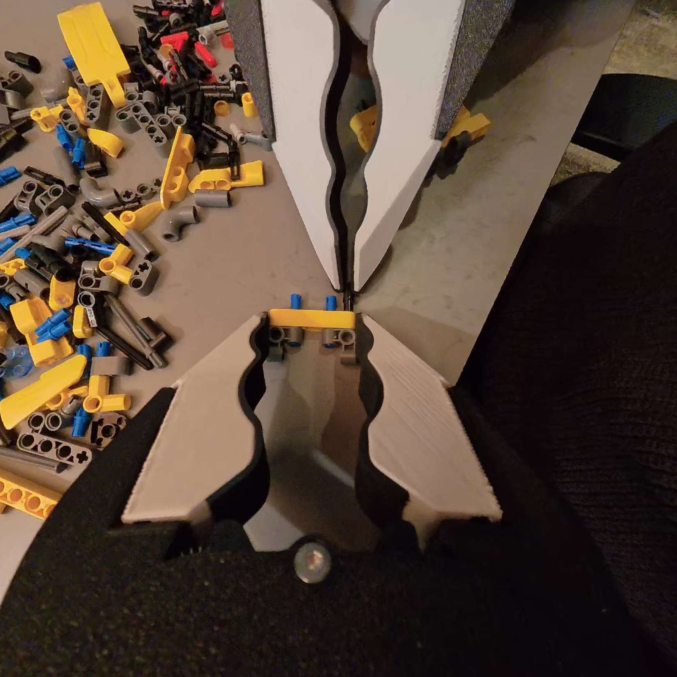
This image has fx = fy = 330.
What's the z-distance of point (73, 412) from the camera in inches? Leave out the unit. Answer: 5.1
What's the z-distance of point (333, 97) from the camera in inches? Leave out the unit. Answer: 4.9
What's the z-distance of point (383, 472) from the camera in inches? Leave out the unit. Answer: 2.7
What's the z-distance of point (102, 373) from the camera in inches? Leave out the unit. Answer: 5.3
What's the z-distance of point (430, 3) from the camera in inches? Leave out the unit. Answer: 4.0
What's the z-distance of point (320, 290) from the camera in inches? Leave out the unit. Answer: 6.3
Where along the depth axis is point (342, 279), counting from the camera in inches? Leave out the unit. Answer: 6.1
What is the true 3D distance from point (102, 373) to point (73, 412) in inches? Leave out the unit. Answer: 0.8
